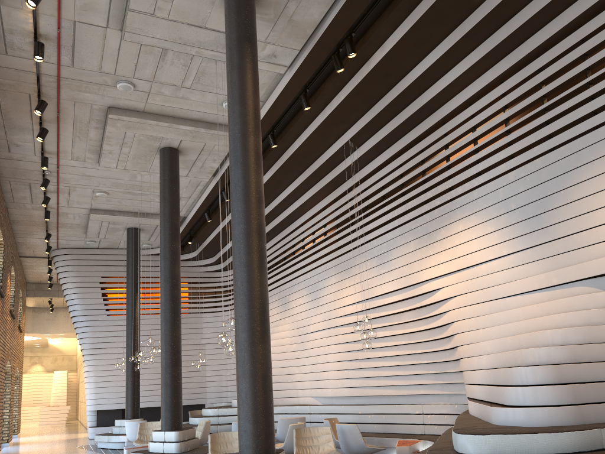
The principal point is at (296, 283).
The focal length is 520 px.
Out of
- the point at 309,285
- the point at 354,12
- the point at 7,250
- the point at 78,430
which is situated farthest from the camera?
the point at 78,430

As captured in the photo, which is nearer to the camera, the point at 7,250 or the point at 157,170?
the point at 157,170

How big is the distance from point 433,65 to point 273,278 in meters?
7.90

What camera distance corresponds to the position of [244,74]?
591cm

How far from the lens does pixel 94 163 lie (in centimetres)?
1090

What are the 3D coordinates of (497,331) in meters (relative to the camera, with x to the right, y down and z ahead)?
(2.55, 0.62, 6.61)

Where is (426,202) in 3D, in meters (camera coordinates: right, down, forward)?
(2.10, -1.31, 8.41)

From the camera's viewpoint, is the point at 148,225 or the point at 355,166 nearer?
the point at 355,166

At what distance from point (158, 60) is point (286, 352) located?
7.35 meters

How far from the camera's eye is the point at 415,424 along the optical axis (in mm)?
9448

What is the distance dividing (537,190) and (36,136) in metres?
8.57

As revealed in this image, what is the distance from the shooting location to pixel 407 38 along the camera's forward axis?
22.5 feet

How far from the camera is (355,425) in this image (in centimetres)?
773

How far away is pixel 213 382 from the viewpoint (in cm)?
1735

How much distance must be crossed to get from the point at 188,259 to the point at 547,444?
49.2 feet

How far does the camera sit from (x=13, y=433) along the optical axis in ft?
62.8

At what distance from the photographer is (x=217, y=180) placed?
461 inches

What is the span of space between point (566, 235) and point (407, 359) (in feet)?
13.4

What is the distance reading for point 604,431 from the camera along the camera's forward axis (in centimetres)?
423

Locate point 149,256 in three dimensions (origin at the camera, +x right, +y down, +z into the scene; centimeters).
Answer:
(-498, -92, 1768)

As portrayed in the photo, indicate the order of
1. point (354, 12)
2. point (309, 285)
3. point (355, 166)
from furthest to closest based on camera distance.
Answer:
1. point (309, 285)
2. point (355, 166)
3. point (354, 12)

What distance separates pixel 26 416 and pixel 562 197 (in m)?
33.5

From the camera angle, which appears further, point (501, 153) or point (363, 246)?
point (363, 246)
